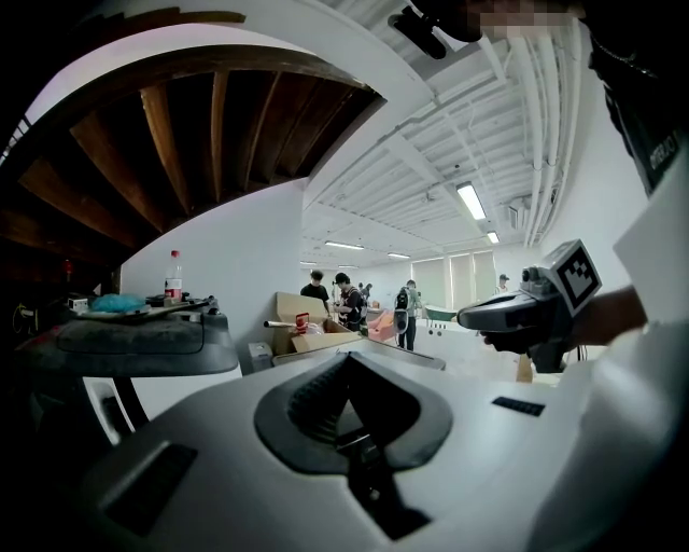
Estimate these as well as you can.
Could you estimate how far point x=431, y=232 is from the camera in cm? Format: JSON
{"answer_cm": 396}
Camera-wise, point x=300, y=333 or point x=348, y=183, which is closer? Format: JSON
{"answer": "point x=300, y=333"}
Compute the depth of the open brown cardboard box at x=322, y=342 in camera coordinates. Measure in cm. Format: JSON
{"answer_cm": 101}
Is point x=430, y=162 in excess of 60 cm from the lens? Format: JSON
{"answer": true}
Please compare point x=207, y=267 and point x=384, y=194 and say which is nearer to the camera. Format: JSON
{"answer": "point x=207, y=267"}
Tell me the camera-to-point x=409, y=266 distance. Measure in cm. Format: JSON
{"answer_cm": 586}
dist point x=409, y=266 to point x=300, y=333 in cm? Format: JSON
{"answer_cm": 557}
